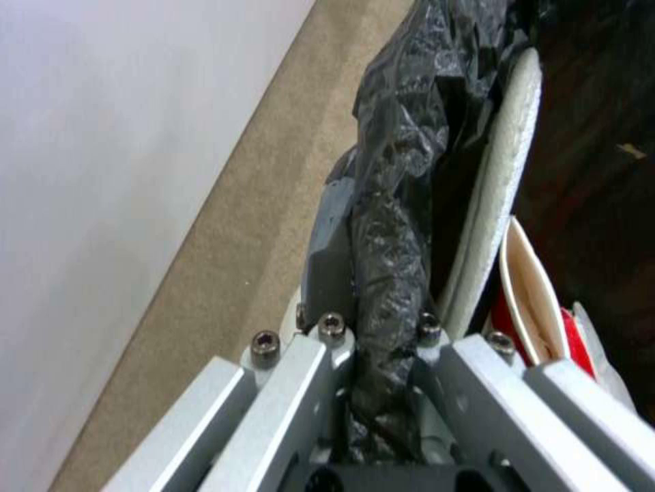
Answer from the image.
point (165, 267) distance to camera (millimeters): 538
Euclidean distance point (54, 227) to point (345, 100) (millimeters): 622
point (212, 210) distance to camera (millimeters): 611
